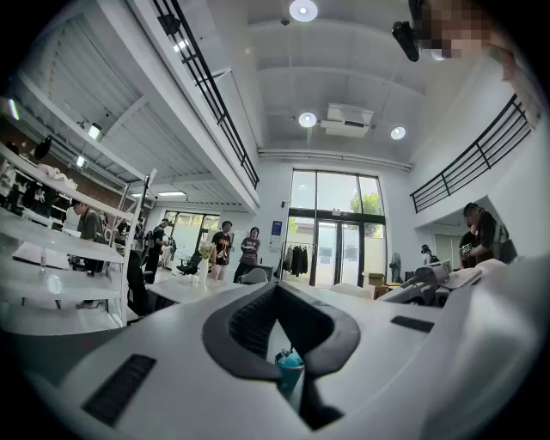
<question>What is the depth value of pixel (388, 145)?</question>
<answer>Roughly 395 cm.</answer>
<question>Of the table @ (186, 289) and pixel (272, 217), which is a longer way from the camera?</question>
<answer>Pixel (272, 217).</answer>
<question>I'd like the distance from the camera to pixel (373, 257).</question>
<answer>Roughly 372 cm.</answer>
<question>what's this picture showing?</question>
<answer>It's a fisheye view from a gripper inside a bright, high-ceilinged white room with several people standing around.</answer>
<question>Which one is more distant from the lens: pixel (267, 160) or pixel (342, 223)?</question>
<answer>Pixel (267, 160).</answer>
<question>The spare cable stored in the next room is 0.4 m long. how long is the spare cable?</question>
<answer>The spare cable is 0.4 m long.</answer>
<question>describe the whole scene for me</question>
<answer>A wide fisheye shot looks out over a gripper into a tall white room with round ceiling lights and black railings on an upper level. There are glass doors at the back with greenery outside, dark clothes hanging on a rack near them, and white shelving on the left. Several people are standing around the room, and part of the upper right is pixelated.</answer>
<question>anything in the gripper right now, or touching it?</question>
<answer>I can't tell for sure, but a small teal or blue item is visible in the gap between the black jaws.</answer>
